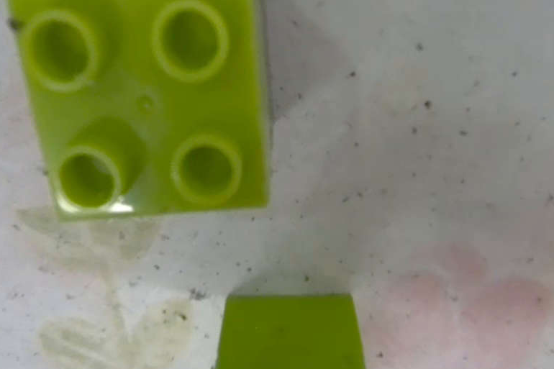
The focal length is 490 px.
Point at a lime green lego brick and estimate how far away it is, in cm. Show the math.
Pixel: (143, 53)
Edges: (31, 103), (266, 86)
Apparent size = √((266 − 31)² + (103 − 86)²) = 236 px
Actual size ≈ 3.1 cm
Distance = focal length × actual size / apparent size = 490 × 3.1 / 236 = 6.4 cm
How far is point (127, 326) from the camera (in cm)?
12.4
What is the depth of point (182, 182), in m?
0.064
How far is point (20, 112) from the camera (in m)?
0.106
